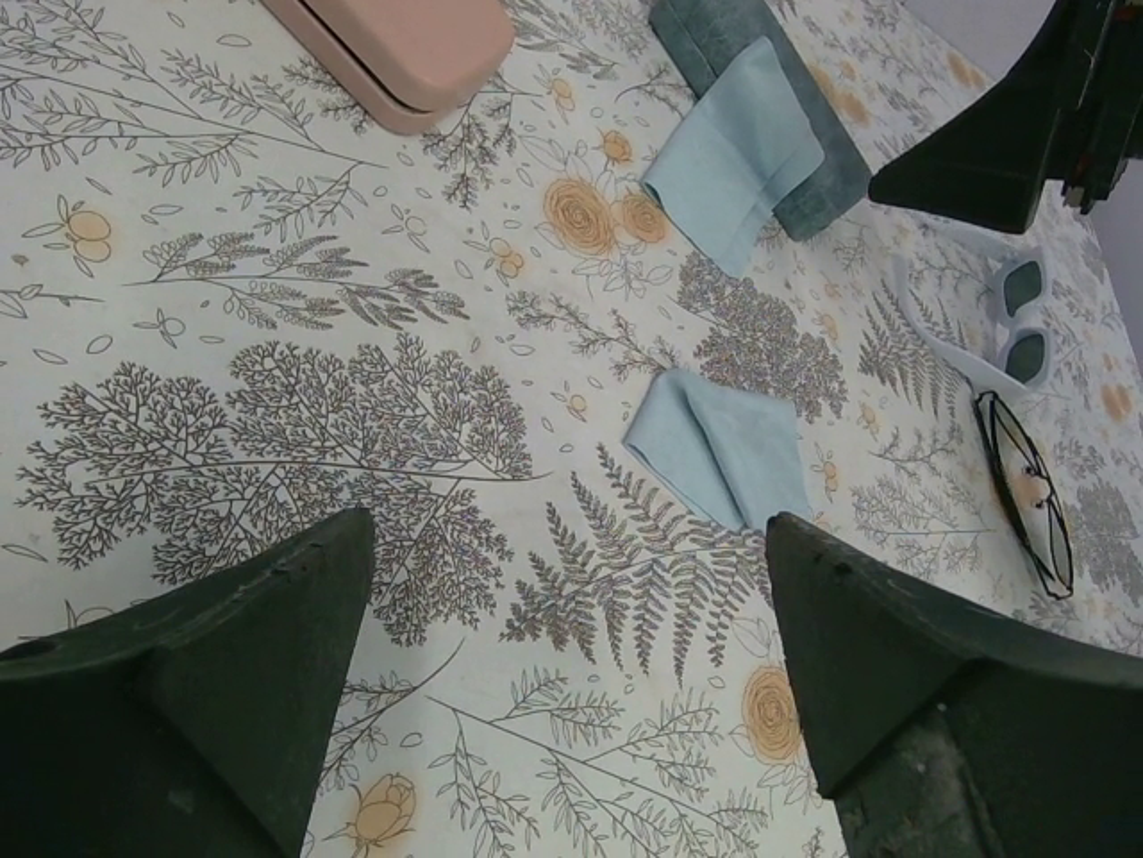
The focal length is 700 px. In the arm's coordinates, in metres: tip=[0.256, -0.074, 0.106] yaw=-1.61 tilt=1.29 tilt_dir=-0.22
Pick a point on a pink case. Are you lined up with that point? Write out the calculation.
Pink case: at (411, 58)
Spot straight below the gripper: (400, 585)
Offset right in the picture: about -0.029 m
Offset up in the picture: about 0.182 m
Picture right, in the arm's axes = (cos(yaw), sin(yaw)) = (cos(-1.61), sin(-1.61)) = (-0.039, -0.999)
Picture up, in the arm's axes = (-sin(yaw), cos(yaw)) = (0.999, -0.039)
Move = offset right * picture right + offset up * picture up = -0.029 * (-0.039, -0.999) + 0.182 * (0.999, -0.039) = (0.183, 0.022) m
Goal = tip + move = (0.256, -0.074) + (0.183, 0.022) = (0.439, -0.052) m
Distance to move = sqrt(0.183^2 + 0.022^2) = 0.184 m
Lined up (within 0.02 m)? 0.184 >= 0.02, so no
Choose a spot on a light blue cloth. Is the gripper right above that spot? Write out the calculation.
Light blue cloth: at (720, 445)
Spot straight below the gripper: (400, 585)
Offset right in the picture: about 0.141 m
Offset up in the picture: about 0.077 m
Picture right, in the arm's axes = (cos(yaw), sin(yaw)) = (cos(-1.61), sin(-1.61)) = (-0.039, -0.999)
Picture up, in the arm's axes = (-sin(yaw), cos(yaw)) = (0.999, -0.039)
Move = offset right * picture right + offset up * picture up = 0.141 * (-0.039, -0.999) + 0.077 * (0.999, -0.039) = (0.071, -0.144) m
Goal = tip + move = (0.256, -0.074) + (0.071, -0.144) = (0.327, -0.218) m
Distance to move = sqrt(0.071^2 + (-0.144)^2) = 0.161 m
Lined up (within 0.02 m)? 0.161 >= 0.02, so no
